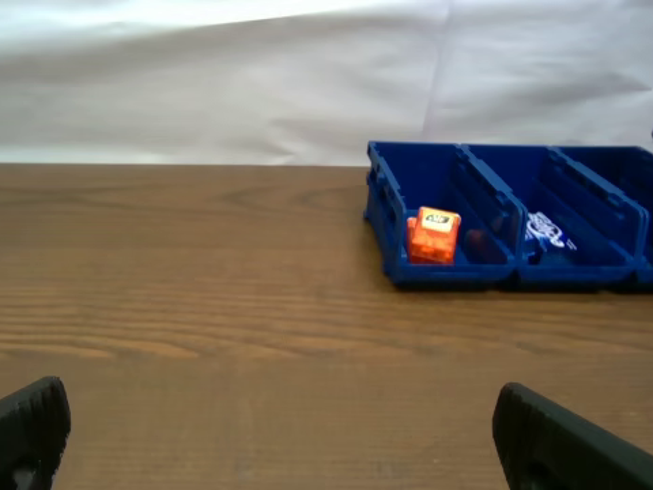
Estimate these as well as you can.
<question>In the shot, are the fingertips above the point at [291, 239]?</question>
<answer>No.</answer>
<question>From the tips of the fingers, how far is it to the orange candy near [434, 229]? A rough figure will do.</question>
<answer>330 mm in a straight line.</answer>
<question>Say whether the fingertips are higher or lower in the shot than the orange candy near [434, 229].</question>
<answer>The fingertips are lower in the shot.</answer>
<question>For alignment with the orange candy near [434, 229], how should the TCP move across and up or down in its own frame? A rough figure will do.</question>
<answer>The alignment correction needed for the orange candy near [434, 229] in the end effector's frame is 125 mm right and 87 mm down.</answer>
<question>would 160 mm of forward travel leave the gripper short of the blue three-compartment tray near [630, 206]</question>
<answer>Yes</answer>
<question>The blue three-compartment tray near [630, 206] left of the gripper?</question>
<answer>No</answer>
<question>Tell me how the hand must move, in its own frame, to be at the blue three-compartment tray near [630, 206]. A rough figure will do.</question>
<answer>The gripper should go 276 mm right, 56 mm down and 282 mm forward.</answer>
